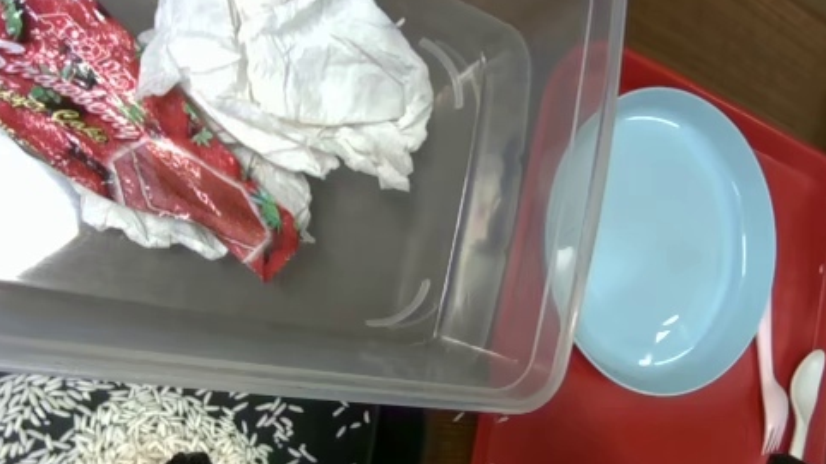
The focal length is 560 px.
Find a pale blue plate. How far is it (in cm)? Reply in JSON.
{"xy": [670, 232], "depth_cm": 35.8}
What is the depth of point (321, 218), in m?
0.26
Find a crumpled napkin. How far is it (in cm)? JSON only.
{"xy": [312, 62], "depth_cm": 22.5}
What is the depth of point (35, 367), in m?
0.13
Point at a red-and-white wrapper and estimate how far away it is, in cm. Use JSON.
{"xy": [115, 130], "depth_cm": 19.9}
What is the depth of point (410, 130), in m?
0.25
